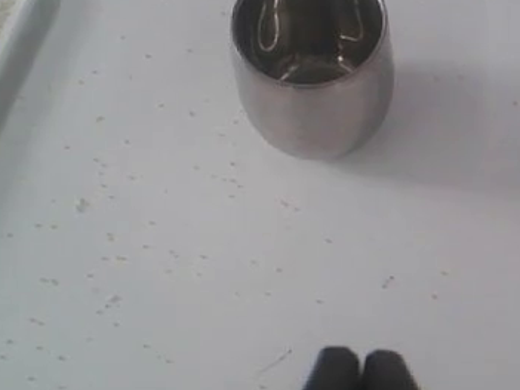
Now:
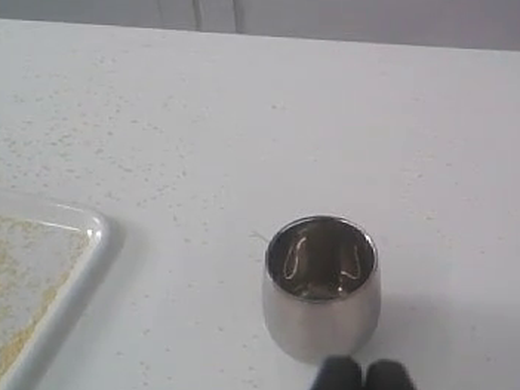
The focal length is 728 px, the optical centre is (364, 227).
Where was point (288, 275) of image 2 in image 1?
[266, 45]
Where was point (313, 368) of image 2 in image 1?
[310, 161]
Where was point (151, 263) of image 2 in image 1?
[97, 26]
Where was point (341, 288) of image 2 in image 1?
[341, 57]
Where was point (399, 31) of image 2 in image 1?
out of view
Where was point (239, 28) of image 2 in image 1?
out of view
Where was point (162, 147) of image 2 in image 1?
out of view
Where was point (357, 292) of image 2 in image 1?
[361, 69]
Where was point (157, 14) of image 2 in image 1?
out of view
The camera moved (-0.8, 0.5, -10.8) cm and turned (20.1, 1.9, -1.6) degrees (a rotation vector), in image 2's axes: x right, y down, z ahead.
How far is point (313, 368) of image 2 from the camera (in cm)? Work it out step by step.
Same point in image 1: (310, 161)
Lens distortion: small
With the camera's turn undone = (310, 161) rotated by (-20.1, -1.9, 1.6) degrees = (282, 419)
Parallax in y = 419 - 368 = 51 px
Pixels from centre = 419 - 227 = 192 px
Depth = (focal length · move down - pixels from centre · move ahead) / parallax = (728 · 0.5 - 192 · (-10.8)) / 51 = (364 - (-2073.6)) / 51 = 2437.6 / 51 = 47.8 cm
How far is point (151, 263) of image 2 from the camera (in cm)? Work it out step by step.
Same point in image 1: (97, 26)
Lens distortion: small
With the camera's turn undone = (97, 26) rotated by (-20.1, -1.9, 1.6) degrees = (81, 278)
Parallax in x = 81 - 151 = -70 px
Pixels from centre = 81 - 364 = -283 px
Depth = (focal length · move right - pixels from centre · move ahead) / parallax = (728 · (-0.8) - (-283) · (-10.8)) / (-70) = (-582.4 - 3056.4) / (-70) = -3638.8 / (-70) = 52.0 cm
